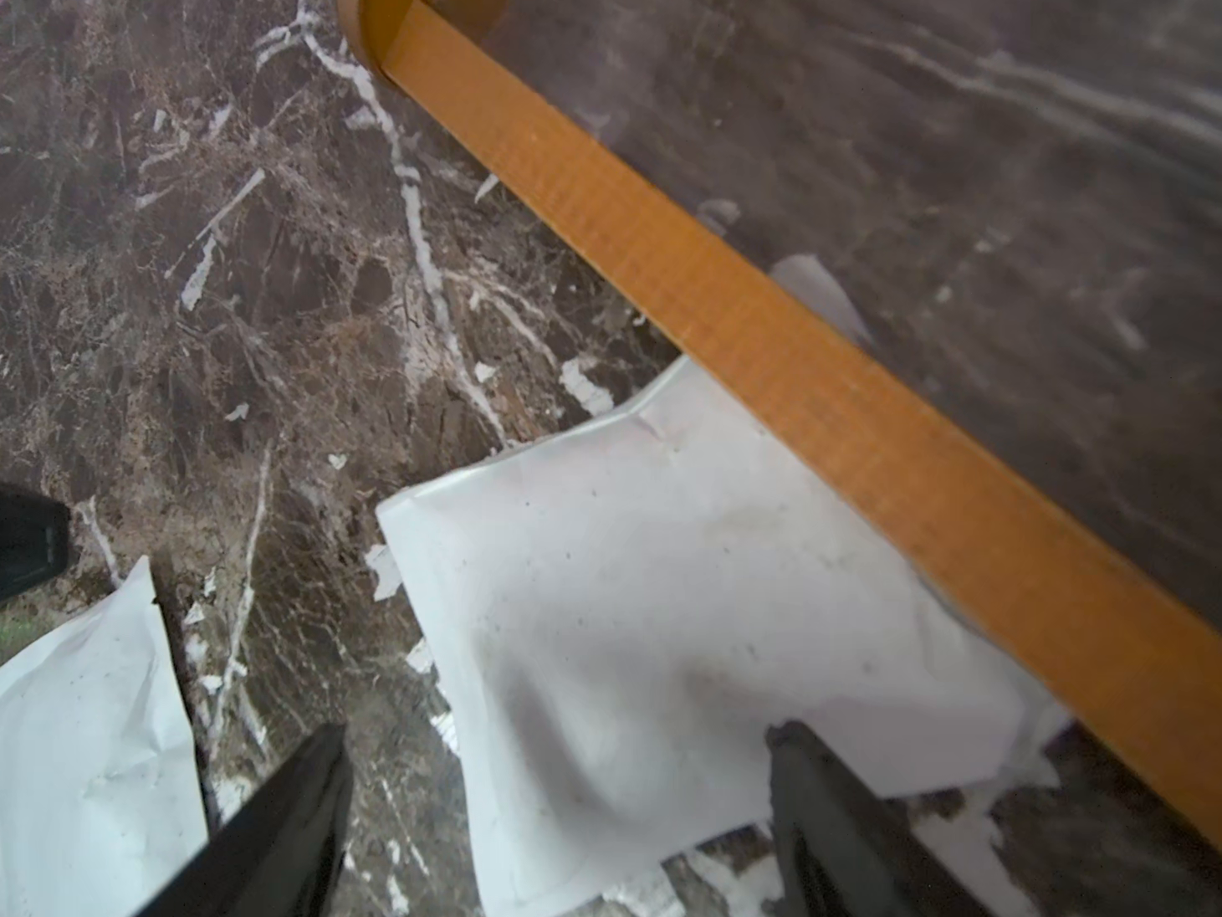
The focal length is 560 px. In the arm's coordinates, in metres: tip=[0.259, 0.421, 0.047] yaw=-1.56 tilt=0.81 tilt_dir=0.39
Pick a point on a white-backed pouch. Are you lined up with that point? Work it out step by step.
White-backed pouch: pixel (670, 627)
Spot straight below the gripper: (601, 729)
Gap right in the picture ≈ 0.015 m
Gap up in the picture ≈ 0.019 m
Picture right, in the arm's axes = (cos(yaw), sin(yaw)) = (cos(-1.56), sin(-1.56)) = (0.011, -1.000)
Picture up, in the arm's axes = (-sin(yaw), cos(yaw)) = (1.000, 0.011)
Move = gap right × picture right + gap up × picture up = 0.015 × (0.011, -1.000) + 0.019 × (1.000, 0.011) = (0.019, -0.015) m
Goal = tip + move = (0.259, 0.421) + (0.019, -0.015) = (0.278, 0.406) m
Length of the move = √(0.019² + (-0.015)²) = 0.024 m
Lined up (within 0.02 m)? 0.024 ≥ 0.02, so no
